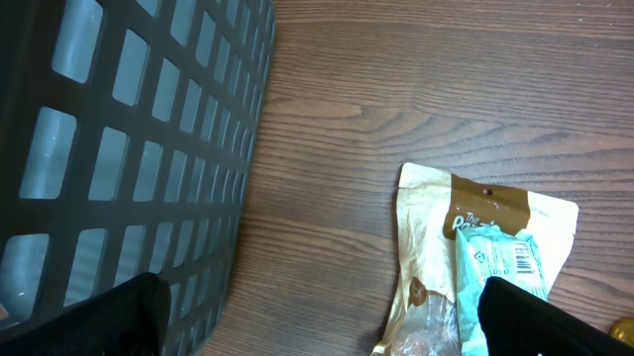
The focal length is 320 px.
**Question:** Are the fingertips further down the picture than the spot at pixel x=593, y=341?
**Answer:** No.

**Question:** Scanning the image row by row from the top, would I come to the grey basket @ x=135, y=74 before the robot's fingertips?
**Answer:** Yes.

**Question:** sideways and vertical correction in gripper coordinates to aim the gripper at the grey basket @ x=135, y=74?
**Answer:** 2.7 in to the left, 2.2 in up.

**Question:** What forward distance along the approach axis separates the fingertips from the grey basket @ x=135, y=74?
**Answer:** Approximately 2.1 in.

